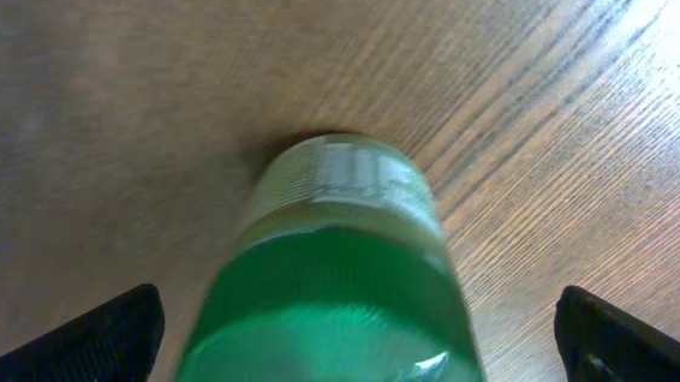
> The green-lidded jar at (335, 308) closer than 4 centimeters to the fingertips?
Yep.
